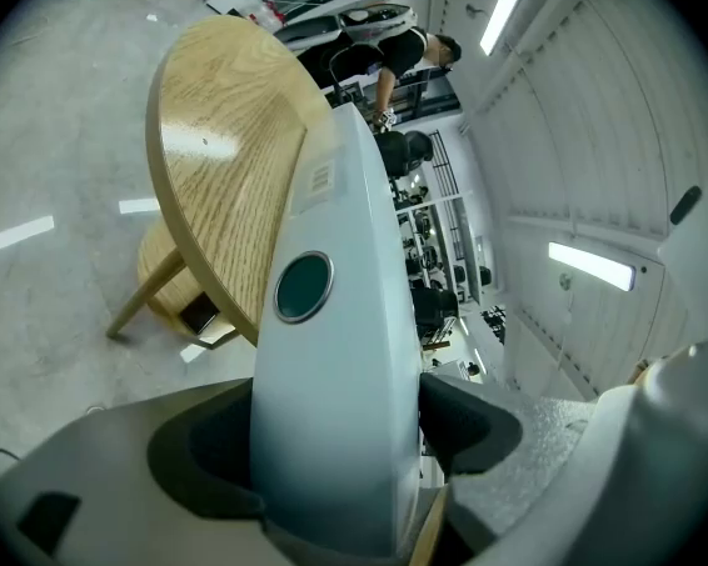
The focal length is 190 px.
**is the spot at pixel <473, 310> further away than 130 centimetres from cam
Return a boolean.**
true

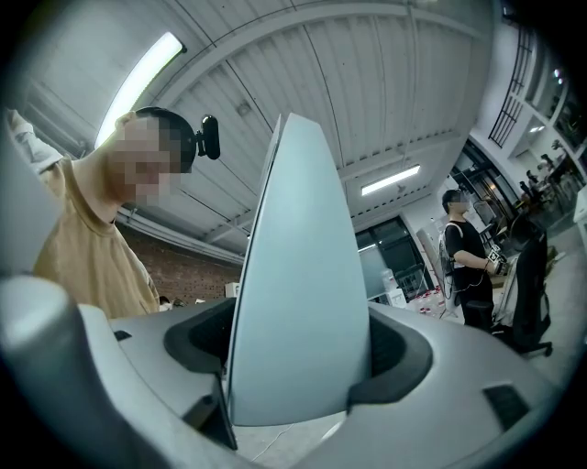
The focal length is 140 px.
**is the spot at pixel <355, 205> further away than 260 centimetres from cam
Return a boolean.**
true

